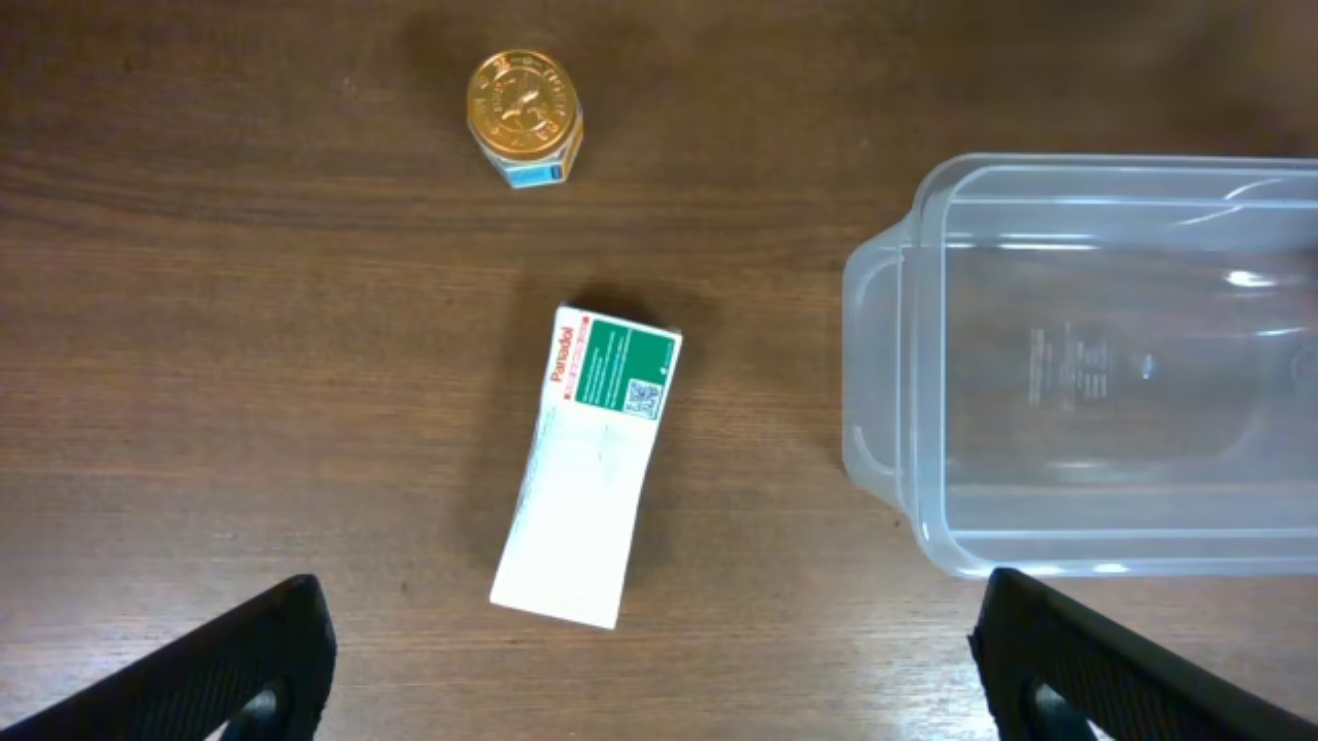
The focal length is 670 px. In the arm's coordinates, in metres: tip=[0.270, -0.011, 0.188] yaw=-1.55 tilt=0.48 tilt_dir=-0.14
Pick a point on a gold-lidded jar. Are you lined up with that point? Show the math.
Gold-lidded jar: pixel (524, 118)
Where the gripper would land: (624, 463)
Error right in the picture: about -0.037 m
Error up in the picture: about 0.128 m
Picture right, in the arm's axes = (cos(yaw), sin(yaw)) = (cos(-1.55), sin(-1.55)) = (0.021, -1.000)
Picture up, in the arm's axes = (-sin(yaw), cos(yaw)) = (1.000, 0.021)
Move = error right * picture right + error up * picture up = -0.037 * (0.021, -1.000) + 0.128 * (1.000, 0.021) = (0.127, 0.040) m
Target = tip + move = (0.270, -0.011) + (0.127, 0.040) = (0.397, 0.029) m
Distance to move = sqrt(0.127^2 + 0.040^2) = 0.133 m
Lined up (within 0.02 m)? 0.133 >= 0.02, so no
